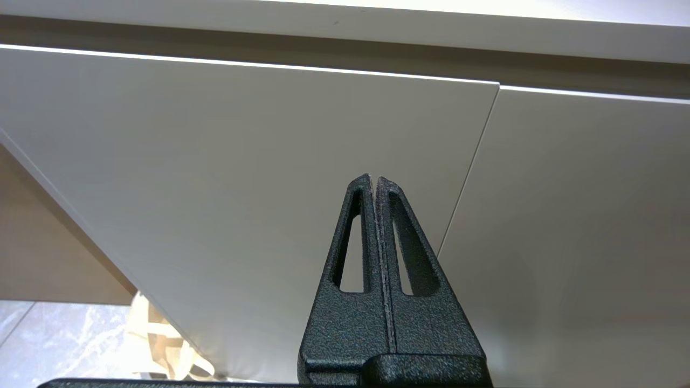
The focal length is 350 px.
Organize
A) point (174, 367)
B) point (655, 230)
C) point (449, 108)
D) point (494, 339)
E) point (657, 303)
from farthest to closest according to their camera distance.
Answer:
point (174, 367) → point (494, 339) → point (657, 303) → point (655, 230) → point (449, 108)

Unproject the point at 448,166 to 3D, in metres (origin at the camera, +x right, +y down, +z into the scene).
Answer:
(0.103, -0.032, 0.351)

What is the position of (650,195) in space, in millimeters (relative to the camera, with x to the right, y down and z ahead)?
(292, -3, 332)

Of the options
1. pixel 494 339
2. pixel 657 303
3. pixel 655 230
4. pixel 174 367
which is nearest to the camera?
pixel 655 230

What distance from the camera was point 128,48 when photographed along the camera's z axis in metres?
0.318

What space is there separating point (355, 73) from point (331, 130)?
6.6 centimetres

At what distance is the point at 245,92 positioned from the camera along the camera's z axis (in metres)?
0.328

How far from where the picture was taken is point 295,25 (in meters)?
0.272

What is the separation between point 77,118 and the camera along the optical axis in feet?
1.291

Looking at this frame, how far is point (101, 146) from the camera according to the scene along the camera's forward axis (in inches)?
16.68

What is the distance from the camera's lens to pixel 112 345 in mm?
973

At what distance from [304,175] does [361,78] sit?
5.55 inches

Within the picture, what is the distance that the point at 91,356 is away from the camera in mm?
973

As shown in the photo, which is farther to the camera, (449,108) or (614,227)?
(614,227)

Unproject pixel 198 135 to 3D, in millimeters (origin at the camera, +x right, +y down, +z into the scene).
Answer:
(-161, -69, 380)

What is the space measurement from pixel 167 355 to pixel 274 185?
705mm

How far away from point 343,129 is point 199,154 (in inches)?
7.09

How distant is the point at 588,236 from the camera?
1.277 ft

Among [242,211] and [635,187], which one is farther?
[242,211]

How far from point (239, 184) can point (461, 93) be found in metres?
0.277

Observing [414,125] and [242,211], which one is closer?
[414,125]

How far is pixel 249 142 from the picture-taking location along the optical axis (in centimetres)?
37.4

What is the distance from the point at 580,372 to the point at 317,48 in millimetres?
709
